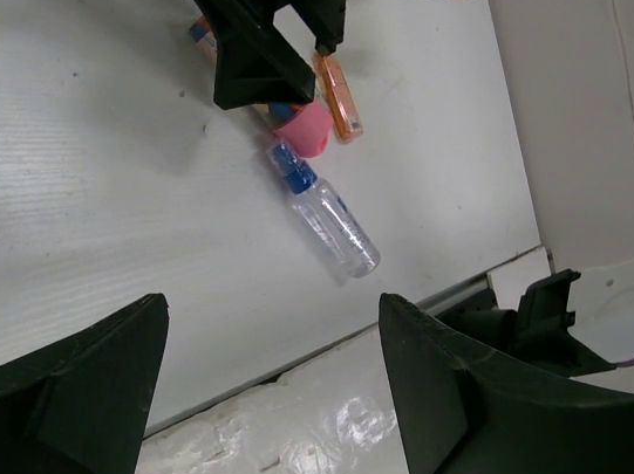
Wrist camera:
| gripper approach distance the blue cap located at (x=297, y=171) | 18.7 cm. |
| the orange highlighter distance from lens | 41.0 cm. |
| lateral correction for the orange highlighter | Right. |
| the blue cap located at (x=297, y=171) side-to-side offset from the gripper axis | Right by 1.3 cm. |
